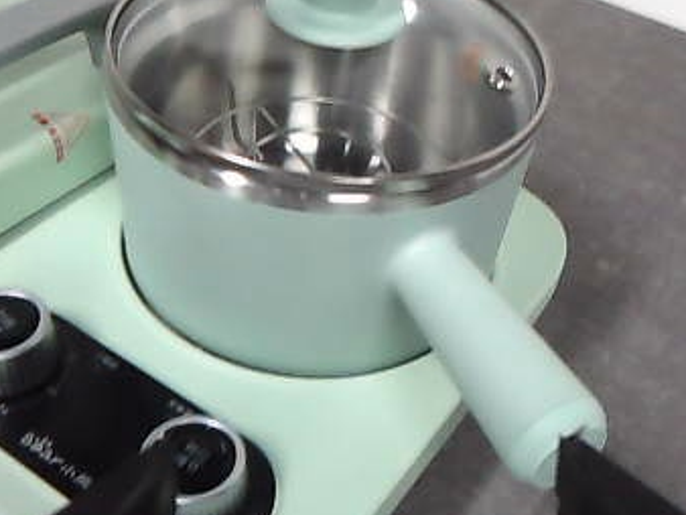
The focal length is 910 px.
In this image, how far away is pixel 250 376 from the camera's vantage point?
33.2cm

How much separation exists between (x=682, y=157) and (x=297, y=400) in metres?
0.338

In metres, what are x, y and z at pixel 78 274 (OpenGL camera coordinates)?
(-0.103, -0.007, -0.359)

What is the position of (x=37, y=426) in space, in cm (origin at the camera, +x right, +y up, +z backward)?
(-10.0, -5.6, -30.5)

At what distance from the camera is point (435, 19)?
0.357 metres

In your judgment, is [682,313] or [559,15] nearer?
[682,313]

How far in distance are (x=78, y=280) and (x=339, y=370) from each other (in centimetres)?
10.9

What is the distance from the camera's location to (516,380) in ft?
0.847

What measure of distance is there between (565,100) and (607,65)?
62mm

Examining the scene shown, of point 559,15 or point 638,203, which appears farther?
point 559,15

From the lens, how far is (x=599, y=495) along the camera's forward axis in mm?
102

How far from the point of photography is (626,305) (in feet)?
1.495

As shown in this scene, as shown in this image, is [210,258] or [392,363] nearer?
[210,258]

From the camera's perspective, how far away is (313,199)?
27.7 cm

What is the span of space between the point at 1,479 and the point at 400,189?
0.155 meters

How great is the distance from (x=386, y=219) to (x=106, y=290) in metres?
0.128

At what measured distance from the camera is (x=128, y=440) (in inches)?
12.00

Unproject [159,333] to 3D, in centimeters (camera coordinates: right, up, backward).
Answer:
(-6.8, -2.8, -34.2)

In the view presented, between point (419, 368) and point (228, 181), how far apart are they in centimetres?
11.0

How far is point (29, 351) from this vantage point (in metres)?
0.307

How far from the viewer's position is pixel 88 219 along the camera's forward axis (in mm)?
380

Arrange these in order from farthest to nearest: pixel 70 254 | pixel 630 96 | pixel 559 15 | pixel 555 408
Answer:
pixel 559 15 → pixel 630 96 → pixel 70 254 → pixel 555 408

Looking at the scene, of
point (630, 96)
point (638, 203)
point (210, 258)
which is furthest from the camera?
point (630, 96)
